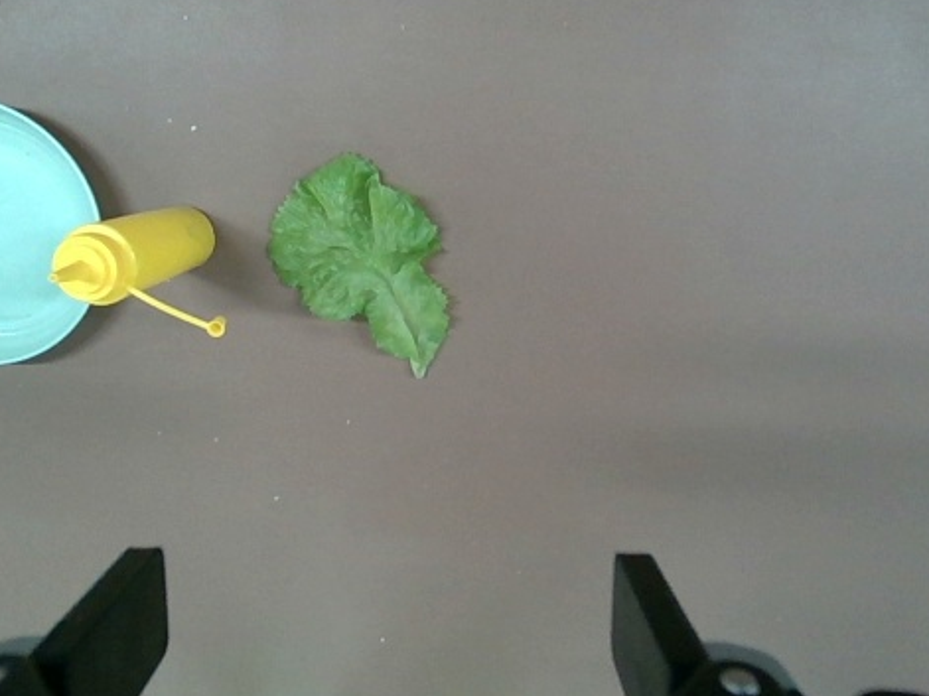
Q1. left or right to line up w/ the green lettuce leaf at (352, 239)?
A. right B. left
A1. B

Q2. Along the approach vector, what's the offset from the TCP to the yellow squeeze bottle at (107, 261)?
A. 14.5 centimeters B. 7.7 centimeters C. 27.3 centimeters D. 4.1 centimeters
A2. C

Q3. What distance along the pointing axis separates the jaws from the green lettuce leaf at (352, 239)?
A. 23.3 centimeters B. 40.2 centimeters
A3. B

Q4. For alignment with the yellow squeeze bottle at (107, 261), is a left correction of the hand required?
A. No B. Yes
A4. B

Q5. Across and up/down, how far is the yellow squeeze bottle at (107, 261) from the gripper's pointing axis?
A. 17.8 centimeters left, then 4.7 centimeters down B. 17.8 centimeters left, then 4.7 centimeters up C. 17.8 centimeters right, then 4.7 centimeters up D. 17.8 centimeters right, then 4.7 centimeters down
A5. B

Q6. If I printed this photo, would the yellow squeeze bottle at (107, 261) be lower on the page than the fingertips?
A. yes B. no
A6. B

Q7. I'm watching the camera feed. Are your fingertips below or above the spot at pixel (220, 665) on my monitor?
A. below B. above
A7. B

